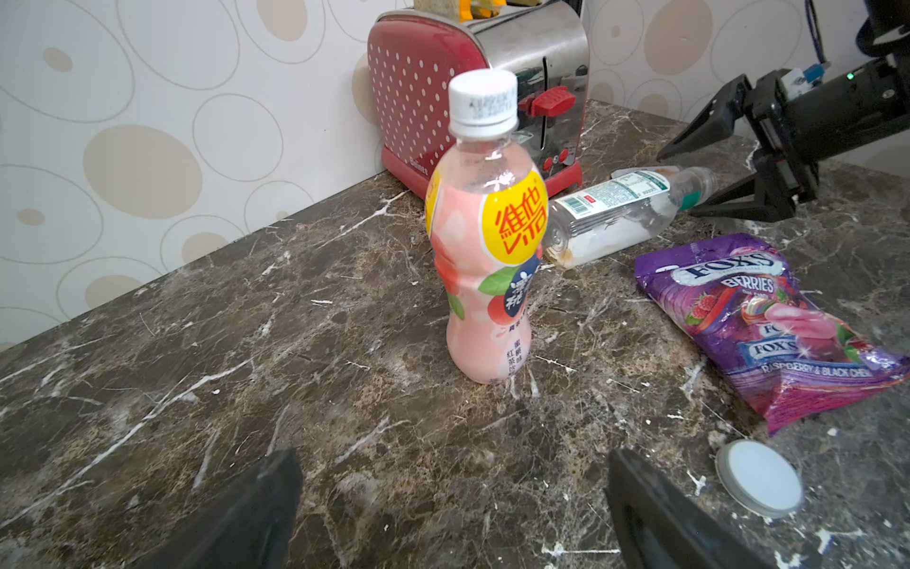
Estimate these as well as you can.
> Aligning with the white cap at (x=481, y=89). Lateral correction? Vertical correction, in millimetres?
right by 12 mm / up by 95 mm
> Need to align with the bottle at (x=488, y=190): what's my horizontal and vertical correction, in millimetres?
right by 17 mm / up by 57 mm
> What's the horizontal offset of the yellow-red label at (x=513, y=218) from the tool tip in this view, in millimetres?
right by 29 mm
> What is the remaining forward travel for the fingers to reach the white cap at (x=481, y=89), in millimetres?
86 mm
> In the gripper's frame of reference, is the yellow-red label at (x=513, y=218) up or down from the jaws' axis, and how much, in millimetres?
up by 45 mm
